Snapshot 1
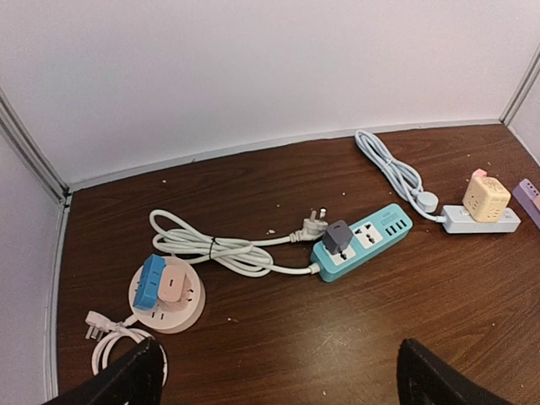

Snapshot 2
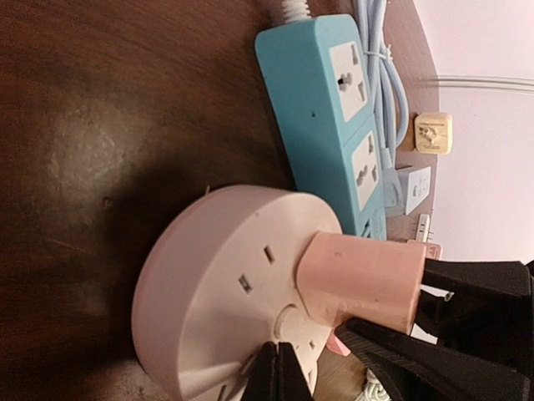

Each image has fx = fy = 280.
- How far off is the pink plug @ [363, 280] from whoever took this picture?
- about 0.086 metres
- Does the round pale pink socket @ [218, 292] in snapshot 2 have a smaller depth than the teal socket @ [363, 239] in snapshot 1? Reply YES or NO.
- YES
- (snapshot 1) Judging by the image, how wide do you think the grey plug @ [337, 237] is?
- about 0.042 metres
